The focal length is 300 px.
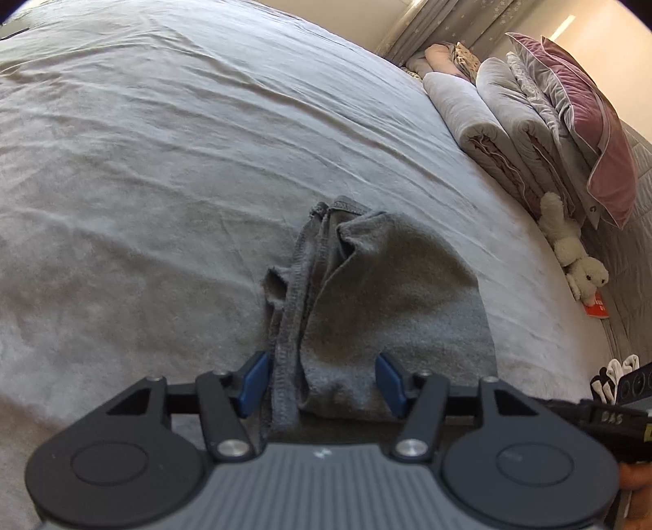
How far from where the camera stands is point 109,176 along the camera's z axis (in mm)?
164

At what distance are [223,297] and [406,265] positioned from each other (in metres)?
0.111

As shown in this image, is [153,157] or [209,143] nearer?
[153,157]

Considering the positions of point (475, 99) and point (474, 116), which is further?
point (475, 99)

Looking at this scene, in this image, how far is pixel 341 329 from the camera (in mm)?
160

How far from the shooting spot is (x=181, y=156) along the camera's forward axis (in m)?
0.208

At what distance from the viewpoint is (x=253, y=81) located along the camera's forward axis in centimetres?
33.2

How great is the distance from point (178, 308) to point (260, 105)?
0.272 metres

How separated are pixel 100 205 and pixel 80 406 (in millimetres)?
123

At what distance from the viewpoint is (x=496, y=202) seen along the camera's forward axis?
565 mm

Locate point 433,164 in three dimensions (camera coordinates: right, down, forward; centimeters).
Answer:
(19.3, -21.2, 47.4)

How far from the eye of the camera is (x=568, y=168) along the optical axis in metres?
0.557

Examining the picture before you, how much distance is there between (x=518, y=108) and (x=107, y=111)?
90.9 cm

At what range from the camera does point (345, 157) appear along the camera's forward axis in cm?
33.0

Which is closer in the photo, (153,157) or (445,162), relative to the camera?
(153,157)

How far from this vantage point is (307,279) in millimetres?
161

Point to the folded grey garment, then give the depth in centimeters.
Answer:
(378, 301), 17.2 centimeters

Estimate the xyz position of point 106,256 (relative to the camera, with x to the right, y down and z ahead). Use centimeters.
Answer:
(-12.1, -1.7, 14.0)

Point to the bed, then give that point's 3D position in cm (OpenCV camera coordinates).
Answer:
(162,162), at (-12.1, -9.4, 19.5)
